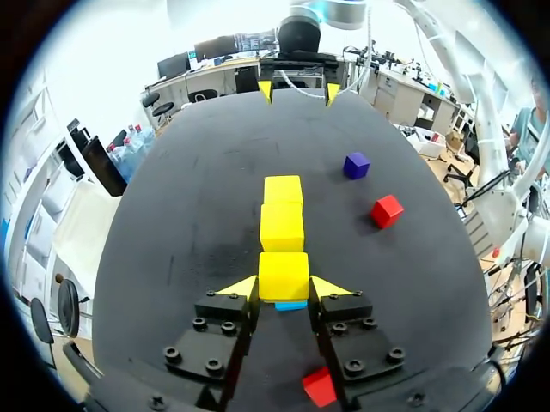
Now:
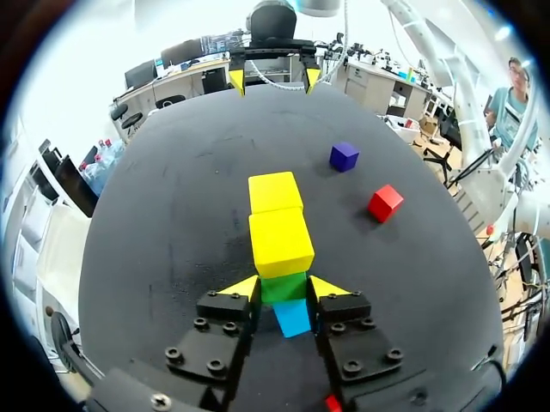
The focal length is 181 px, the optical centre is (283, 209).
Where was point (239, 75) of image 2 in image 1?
[267, 86]
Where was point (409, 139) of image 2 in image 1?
[434, 153]
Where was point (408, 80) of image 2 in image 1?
[437, 93]
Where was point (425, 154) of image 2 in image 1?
[449, 170]
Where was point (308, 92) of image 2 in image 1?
[327, 104]
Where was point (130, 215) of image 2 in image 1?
[159, 198]
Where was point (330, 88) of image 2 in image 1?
[356, 97]
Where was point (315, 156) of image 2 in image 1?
[331, 163]
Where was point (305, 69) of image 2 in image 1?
[326, 83]
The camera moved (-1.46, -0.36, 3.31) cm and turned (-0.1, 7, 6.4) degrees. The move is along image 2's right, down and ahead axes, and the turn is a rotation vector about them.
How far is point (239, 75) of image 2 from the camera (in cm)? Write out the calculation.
Match in image 1: (267, 86)
Lens distortion: too large to triangulate
Depth by eye ≈ 18.7 cm
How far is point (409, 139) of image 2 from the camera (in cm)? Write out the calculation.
Match in image 1: (434, 153)
Lens distortion: too large to triangulate
Depth by eye ≈ 169.5 cm
